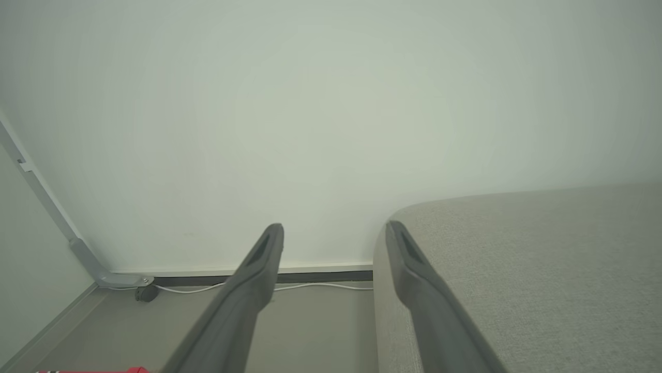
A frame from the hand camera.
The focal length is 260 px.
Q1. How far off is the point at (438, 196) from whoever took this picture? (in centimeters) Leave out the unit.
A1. 66.0

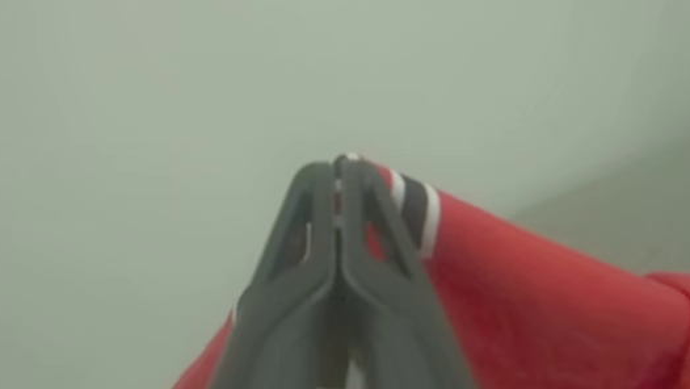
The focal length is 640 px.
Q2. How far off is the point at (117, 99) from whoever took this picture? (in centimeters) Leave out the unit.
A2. 60.5

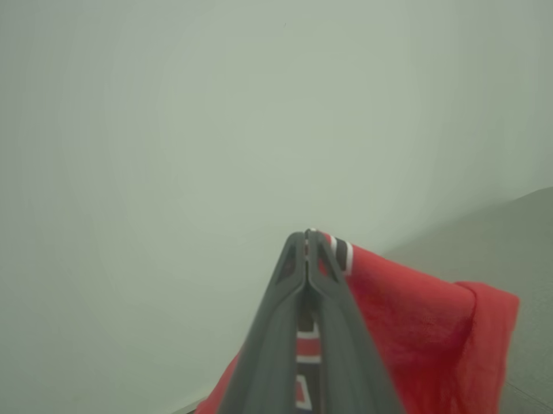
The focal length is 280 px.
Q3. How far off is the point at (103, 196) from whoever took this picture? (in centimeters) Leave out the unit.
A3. 55.8

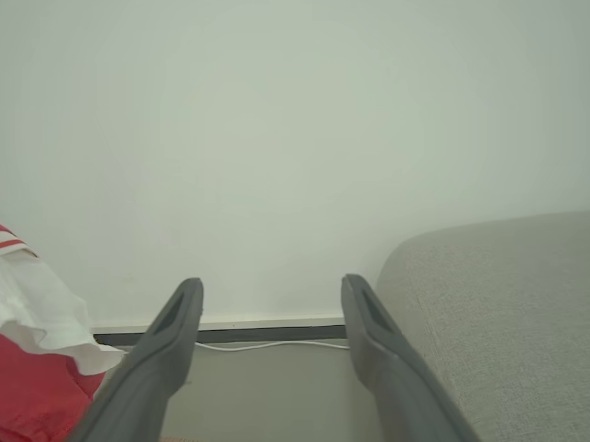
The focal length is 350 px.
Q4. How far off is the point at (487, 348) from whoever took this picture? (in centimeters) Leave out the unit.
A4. 31.1

